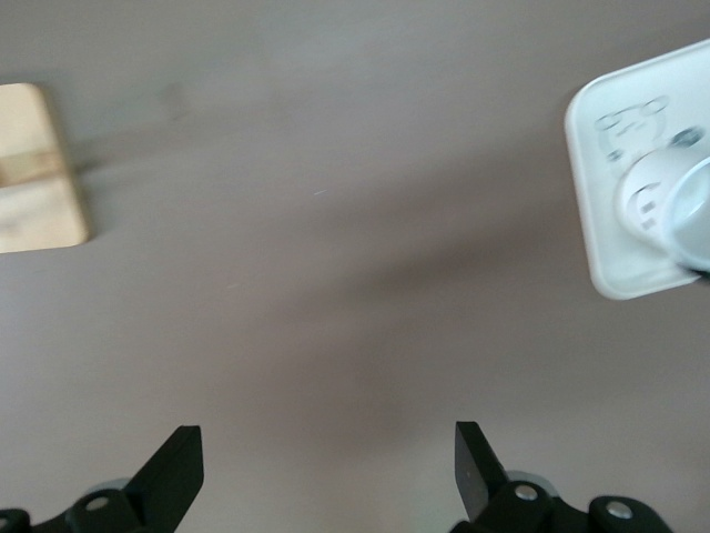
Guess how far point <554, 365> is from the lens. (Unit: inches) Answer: ~18.9 in
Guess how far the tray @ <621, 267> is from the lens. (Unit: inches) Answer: ~17.1 in
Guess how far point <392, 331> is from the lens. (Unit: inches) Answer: ~18.8 in
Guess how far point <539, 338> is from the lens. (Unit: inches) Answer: ~18.5 in
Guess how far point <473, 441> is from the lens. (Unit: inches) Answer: ~5.2 in
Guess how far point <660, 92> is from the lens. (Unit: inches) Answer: ~15.0 in
